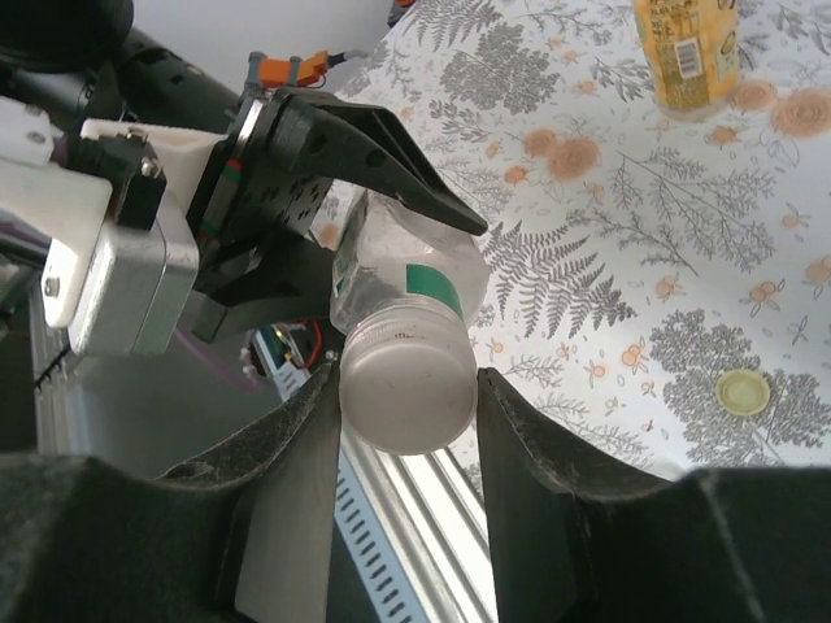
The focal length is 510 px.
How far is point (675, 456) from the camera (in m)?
0.35
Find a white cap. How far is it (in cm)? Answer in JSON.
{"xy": [405, 390], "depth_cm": 13.8}
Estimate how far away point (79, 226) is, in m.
0.13
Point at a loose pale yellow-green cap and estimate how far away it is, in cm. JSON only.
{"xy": [743, 387], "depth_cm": 33.8}
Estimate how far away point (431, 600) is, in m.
0.41
